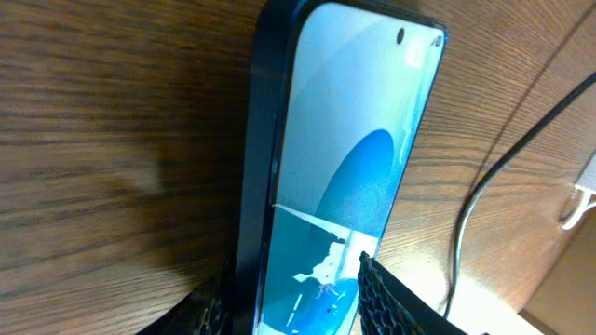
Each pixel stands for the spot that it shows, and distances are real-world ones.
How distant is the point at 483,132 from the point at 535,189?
0.164 meters

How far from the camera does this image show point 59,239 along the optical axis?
6.1cm

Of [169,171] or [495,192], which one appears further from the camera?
[495,192]

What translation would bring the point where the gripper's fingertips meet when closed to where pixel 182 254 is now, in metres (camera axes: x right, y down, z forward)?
(-0.030, -0.011, -0.015)

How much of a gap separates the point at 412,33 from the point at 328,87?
0.091 ft

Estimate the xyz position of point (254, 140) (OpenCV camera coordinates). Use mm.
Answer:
(-9, -6, 64)

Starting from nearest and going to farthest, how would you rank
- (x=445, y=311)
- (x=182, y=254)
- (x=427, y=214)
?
(x=182, y=254) < (x=427, y=214) < (x=445, y=311)

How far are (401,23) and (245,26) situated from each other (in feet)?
0.117

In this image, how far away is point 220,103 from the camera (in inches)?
2.66

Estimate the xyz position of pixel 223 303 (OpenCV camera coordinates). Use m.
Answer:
(-0.020, 0.036, 0.080)

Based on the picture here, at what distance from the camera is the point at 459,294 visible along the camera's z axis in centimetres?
28.1

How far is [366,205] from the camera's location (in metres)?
0.092

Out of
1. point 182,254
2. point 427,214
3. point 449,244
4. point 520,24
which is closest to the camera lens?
point 182,254

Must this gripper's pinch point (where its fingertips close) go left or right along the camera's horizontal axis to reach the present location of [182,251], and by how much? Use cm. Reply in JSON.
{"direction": "left", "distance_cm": 3.0}

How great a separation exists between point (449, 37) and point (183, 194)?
0.321ft

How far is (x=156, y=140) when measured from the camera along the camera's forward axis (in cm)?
6.3

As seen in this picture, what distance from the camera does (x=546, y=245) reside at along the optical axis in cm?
47.1

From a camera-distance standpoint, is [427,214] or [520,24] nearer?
[520,24]

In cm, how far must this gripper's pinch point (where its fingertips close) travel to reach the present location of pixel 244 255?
2.6

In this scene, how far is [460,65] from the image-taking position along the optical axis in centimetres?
11.2

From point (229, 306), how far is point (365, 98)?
6.8cm

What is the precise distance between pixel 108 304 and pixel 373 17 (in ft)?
0.302

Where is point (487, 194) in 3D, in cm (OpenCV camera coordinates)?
(12.3, 1.7, 19.7)

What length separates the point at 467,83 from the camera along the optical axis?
0.120 meters

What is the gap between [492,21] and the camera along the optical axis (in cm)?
11.1

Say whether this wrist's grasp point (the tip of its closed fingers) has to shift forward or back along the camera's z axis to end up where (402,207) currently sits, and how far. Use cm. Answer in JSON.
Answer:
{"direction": "forward", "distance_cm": 4.2}

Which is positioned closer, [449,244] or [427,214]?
[427,214]
